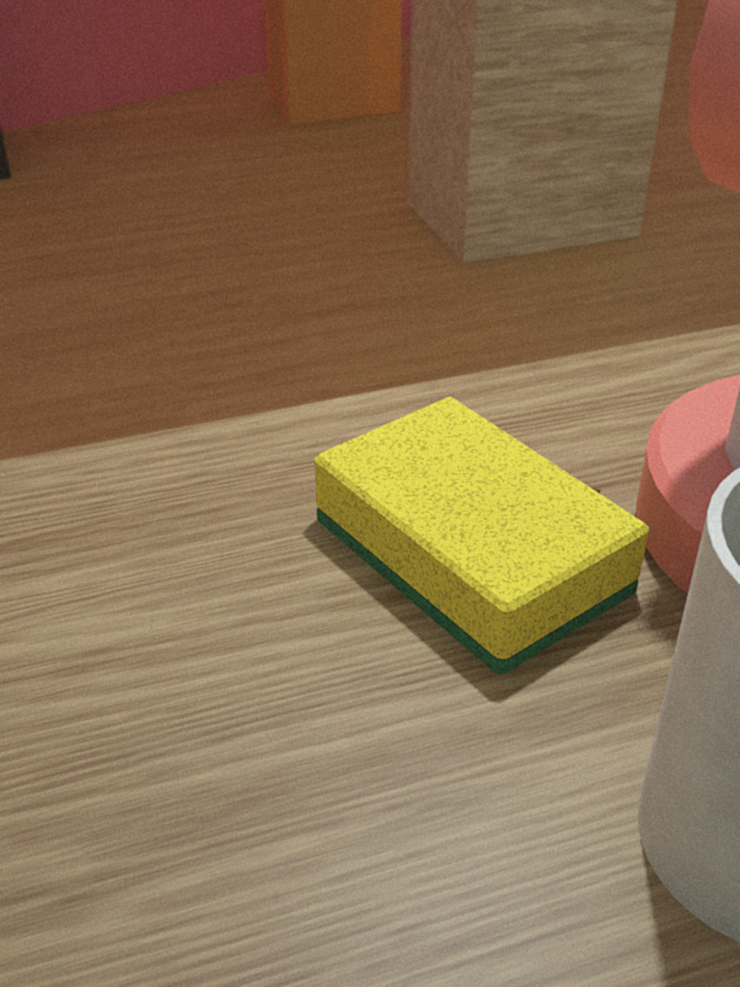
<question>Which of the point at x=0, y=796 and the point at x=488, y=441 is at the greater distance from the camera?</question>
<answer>the point at x=488, y=441</answer>
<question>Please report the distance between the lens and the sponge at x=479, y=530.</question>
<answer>about 36.9 cm</answer>
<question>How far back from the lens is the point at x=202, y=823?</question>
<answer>about 31.5 cm</answer>
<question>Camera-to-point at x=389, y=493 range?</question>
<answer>about 38.6 cm</answer>
